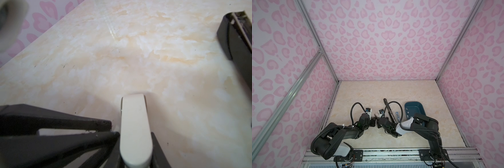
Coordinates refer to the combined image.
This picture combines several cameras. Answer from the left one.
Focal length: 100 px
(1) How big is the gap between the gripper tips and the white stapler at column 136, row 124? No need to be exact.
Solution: Around 3cm
